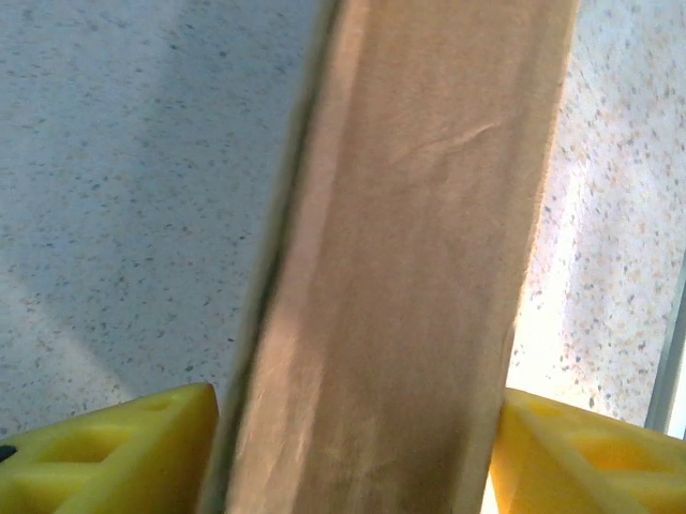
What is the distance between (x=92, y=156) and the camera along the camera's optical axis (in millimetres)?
252

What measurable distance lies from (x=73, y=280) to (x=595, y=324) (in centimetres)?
30.4

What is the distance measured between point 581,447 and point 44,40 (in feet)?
1.114

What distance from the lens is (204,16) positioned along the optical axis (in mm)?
254

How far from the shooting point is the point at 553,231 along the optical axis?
0.772 feet

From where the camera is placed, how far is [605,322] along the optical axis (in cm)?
23.1

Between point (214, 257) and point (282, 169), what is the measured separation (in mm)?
65

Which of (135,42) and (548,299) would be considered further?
(135,42)

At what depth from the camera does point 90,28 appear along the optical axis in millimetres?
257

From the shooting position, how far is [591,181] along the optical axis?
0.236 metres

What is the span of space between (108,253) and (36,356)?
0.075 metres

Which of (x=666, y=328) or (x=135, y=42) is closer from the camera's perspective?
(x=666, y=328)

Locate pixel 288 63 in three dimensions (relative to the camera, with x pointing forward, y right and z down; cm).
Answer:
(25.0, -3.3, -11.6)

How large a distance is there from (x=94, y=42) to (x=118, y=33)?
16mm

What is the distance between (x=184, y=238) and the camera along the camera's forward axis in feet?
0.808

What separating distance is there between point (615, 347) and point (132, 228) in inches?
11.27

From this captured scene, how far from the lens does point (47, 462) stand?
63mm

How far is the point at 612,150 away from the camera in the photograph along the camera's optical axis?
23.6 centimetres

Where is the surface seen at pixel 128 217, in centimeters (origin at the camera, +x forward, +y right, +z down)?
(24.9, -12.9, -2.3)

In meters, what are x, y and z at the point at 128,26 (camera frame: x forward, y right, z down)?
(0.256, -0.134, -0.143)
